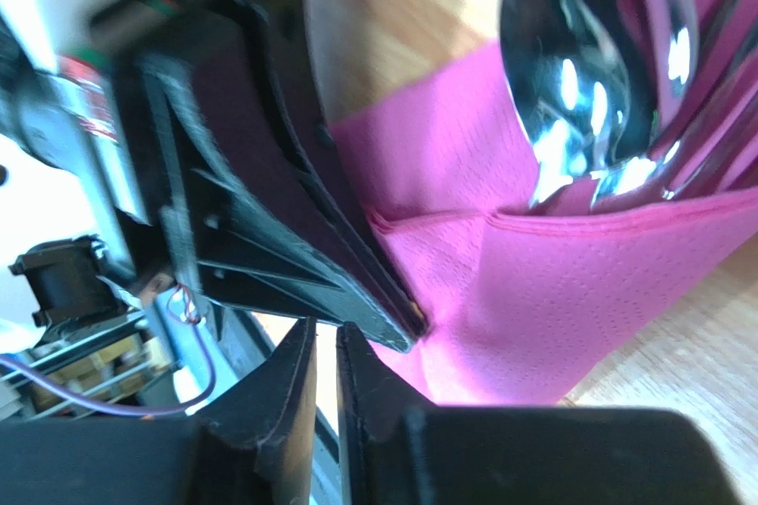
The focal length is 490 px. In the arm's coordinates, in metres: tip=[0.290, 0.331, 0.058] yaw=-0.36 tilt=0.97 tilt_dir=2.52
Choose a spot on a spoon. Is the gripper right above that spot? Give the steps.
Spoon: pixel (600, 54)
Where the gripper would land: (378, 300)
Error right in the image ≈ 0.044 m
Error up in the image ≈ 0.084 m
Image right, in the arm's axes = (cos(yaw), sin(yaw)) = (cos(-0.36), sin(-0.36)) = (0.936, -0.352)
Image up, in the arm's axes = (-sin(yaw), cos(yaw)) = (0.352, 0.936)
Move = error right × image right + error up × image up = 0.044 × (0.936, -0.352) + 0.084 × (0.352, 0.936) = (0.071, 0.063) m
Target = tip + move = (0.290, 0.331) + (0.071, 0.063) = (0.361, 0.394) m
Distance to move = √(0.071² + 0.063²) = 0.095 m
Lined up (within 0.02 m)? 0.095 ≥ 0.02, so no
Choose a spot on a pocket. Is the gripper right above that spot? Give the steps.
Pocket: pixel (539, 289)
Where the gripper would land: (378, 300)
Error right in the image ≈ 0.044 m
Error up in the image ≈ 0.028 m
Image right, in the arm's axes = (cos(yaw), sin(yaw)) = (cos(-0.36), sin(-0.36)) = (0.936, -0.352)
Image up, in the arm's axes = (-sin(yaw), cos(yaw)) = (0.352, 0.936)
Move = error right × image right + error up × image up = 0.044 × (0.936, -0.352) + 0.028 × (0.352, 0.936) = (0.051, 0.011) m
Target = tip + move = (0.290, 0.331) + (0.051, 0.011) = (0.341, 0.342) m
Distance to move = √(0.051² + 0.011²) = 0.052 m
Lined up (within 0.02 m)? 0.052 ≥ 0.02, so no
